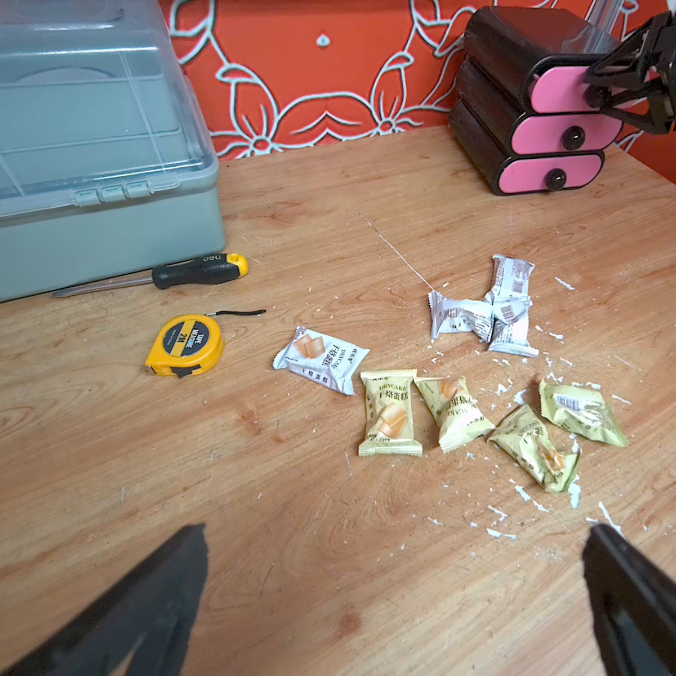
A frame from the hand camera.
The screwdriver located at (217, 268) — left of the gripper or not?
Yes
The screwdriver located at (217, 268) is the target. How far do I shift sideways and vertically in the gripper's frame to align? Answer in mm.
Left: 190 mm, down: 47 mm
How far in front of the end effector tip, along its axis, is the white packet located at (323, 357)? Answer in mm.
252 mm
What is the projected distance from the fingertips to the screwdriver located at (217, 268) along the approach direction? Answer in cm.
33.9 cm
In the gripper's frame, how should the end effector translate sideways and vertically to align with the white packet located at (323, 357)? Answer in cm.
Left: 6.4 cm, down: 10.2 cm
